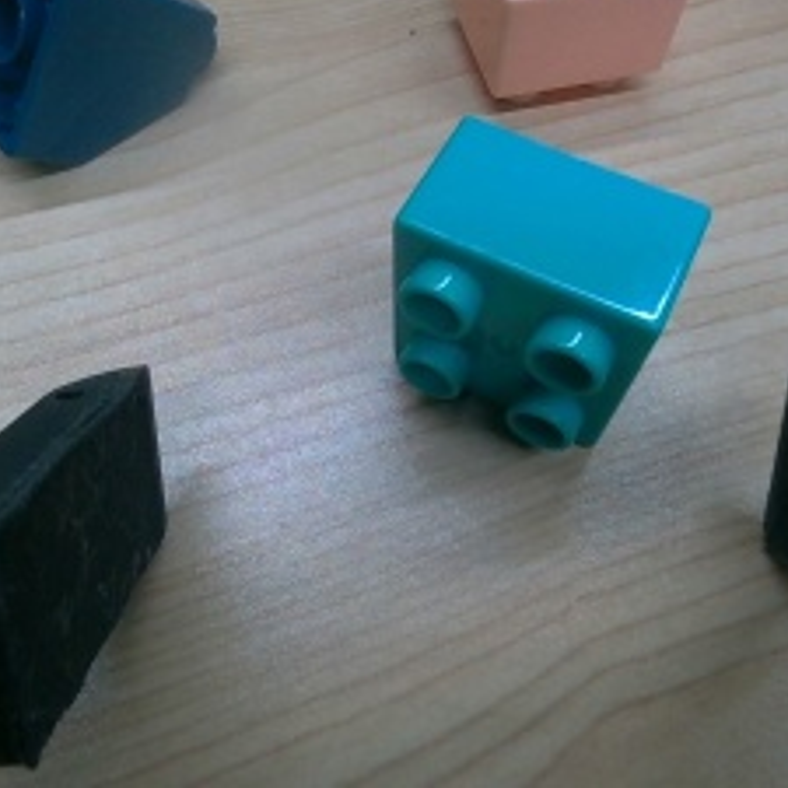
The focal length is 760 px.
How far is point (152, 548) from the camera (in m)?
0.095
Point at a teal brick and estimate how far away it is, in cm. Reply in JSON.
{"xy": [544, 278], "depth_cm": 8.2}
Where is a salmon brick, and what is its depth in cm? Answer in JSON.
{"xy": [569, 8], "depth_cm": 12.0}
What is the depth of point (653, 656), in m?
0.094
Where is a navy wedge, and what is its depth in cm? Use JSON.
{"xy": [61, 43], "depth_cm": 11.4}
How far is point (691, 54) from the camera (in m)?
0.145
